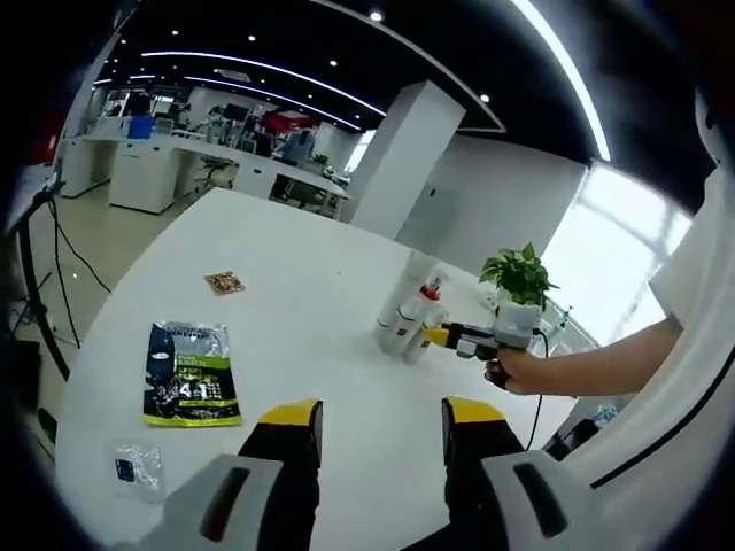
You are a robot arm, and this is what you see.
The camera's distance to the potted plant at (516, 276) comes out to 972 mm.
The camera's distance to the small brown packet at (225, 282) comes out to 370 mm.
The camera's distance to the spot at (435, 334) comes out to 406 mm.
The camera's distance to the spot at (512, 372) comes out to 334 mm.
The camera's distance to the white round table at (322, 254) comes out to 692 mm.
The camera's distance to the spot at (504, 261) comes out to 1074 mm.
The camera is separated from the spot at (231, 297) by 350 mm.
